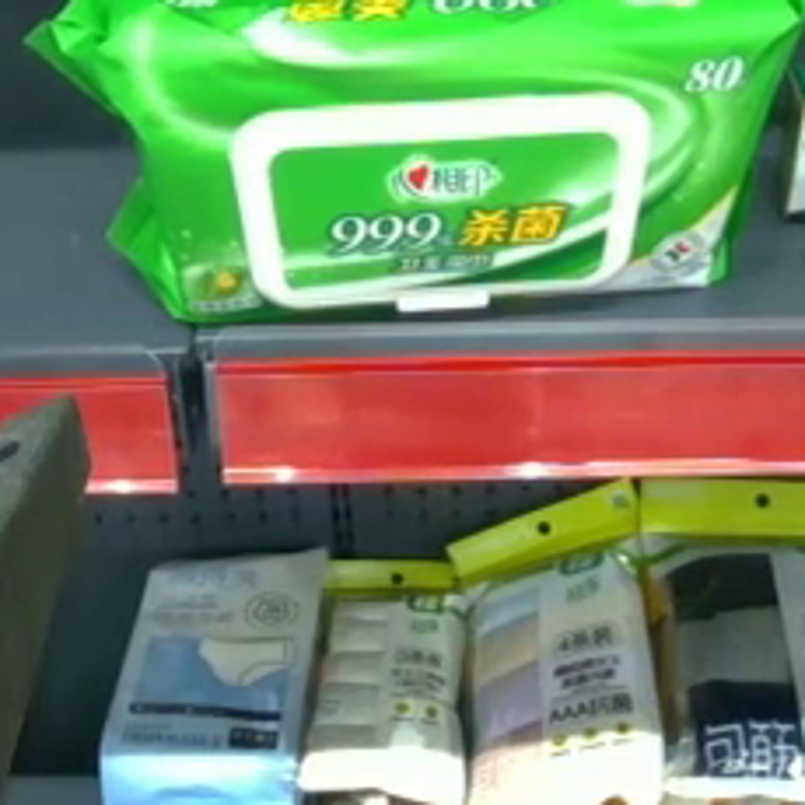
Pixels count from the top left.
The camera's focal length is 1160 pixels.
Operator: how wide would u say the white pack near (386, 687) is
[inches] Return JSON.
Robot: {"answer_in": 4}
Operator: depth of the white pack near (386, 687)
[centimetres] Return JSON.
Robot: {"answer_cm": 72}
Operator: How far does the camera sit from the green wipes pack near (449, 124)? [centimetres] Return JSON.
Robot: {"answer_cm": 30}
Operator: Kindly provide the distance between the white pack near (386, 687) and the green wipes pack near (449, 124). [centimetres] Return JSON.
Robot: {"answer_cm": 48}
